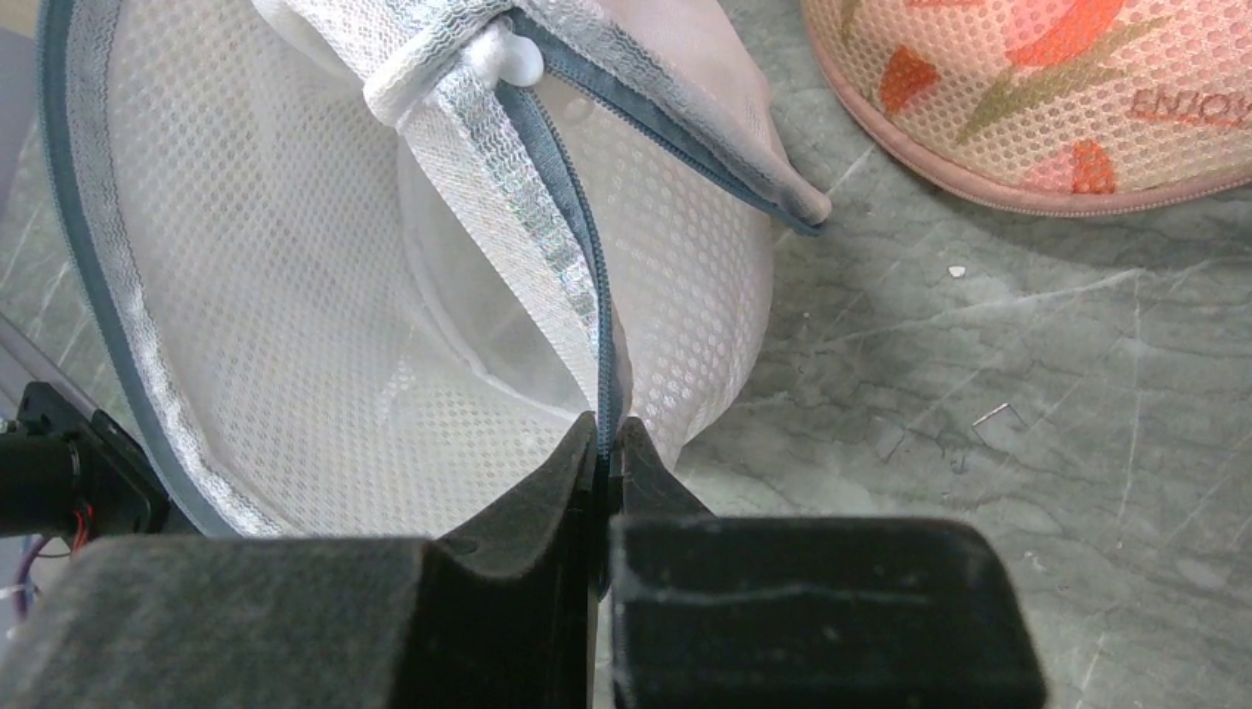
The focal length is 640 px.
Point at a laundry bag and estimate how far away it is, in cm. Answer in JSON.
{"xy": [420, 203], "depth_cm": 22.1}
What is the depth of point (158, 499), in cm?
38.4
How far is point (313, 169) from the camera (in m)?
0.193
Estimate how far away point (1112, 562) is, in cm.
17.4
